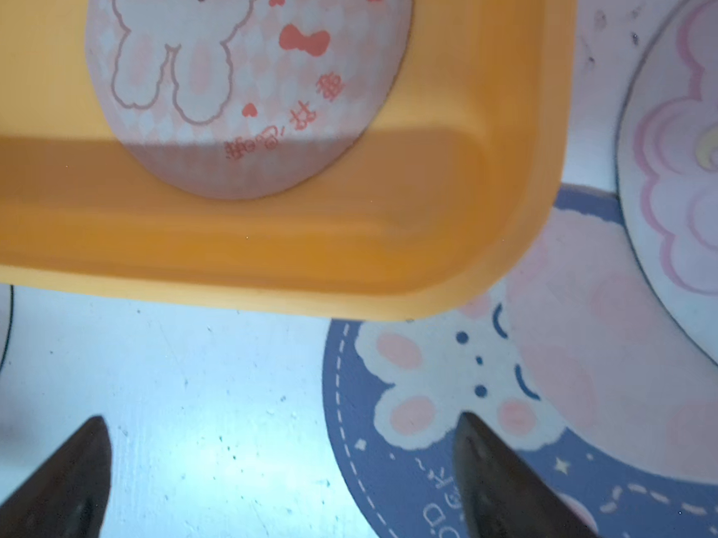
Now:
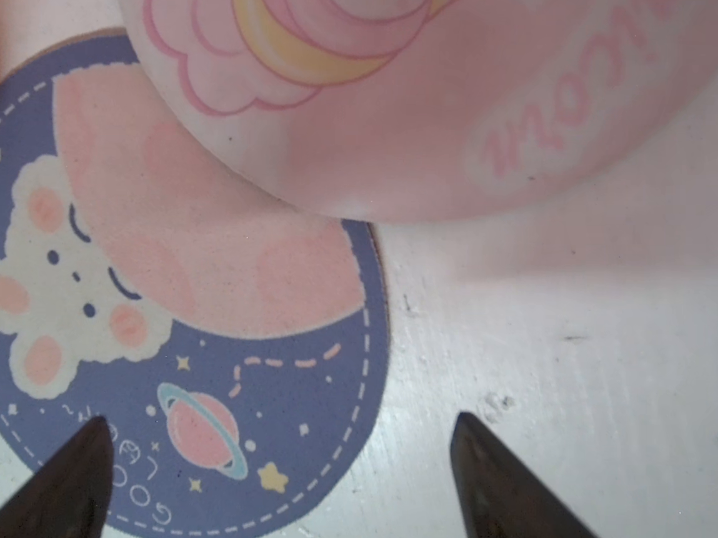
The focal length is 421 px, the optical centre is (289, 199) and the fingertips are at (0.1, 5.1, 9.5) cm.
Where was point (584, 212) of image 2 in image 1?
out of view
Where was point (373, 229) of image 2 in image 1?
out of view
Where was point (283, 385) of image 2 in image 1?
[661, 519]
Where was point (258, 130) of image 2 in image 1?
out of view
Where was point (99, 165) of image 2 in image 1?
[542, 284]
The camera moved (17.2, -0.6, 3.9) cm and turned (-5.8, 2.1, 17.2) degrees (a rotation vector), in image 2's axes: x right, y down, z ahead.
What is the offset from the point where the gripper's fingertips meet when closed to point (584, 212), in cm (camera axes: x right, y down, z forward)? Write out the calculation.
Same point in image 1: out of view, so can't triangulate
Depth: about 11.4 cm
Right of the camera = (x - centre x) * depth / focal length = (584 - 289) * 11.4 / 421 = 8.0 cm
Down from the camera = (y - centre y) * depth / focal length = (212 - 199) * 11.4 / 421 = 0.4 cm
Offset = (right, down, depth) - fingertips = (8.0, 0.4, 11.4) - (0.1, 5.1, 9.5) = (7.9, -4.7, 1.9) cm
If I closed now, would that point be between the fingertips? no
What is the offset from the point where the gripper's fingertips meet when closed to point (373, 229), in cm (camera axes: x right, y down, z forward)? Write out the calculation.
Same point in image 1: out of view, so can't triangulate
Depth: about 13.0 cm
Right of the camera = (x - centre x) * depth / focal length = (373 - 289) * 13.0 / 421 = 2.6 cm
Down from the camera = (y - centre y) * depth / focal length = (229 - 199) * 13.0 / 421 = 0.9 cm
Offset = (right, down, depth) - fingertips = (2.6, 0.9, 13.0) - (0.1, 5.1, 9.5) = (2.5, -4.2, 3.5) cm
If I closed now, would that point be between the fingertips? no
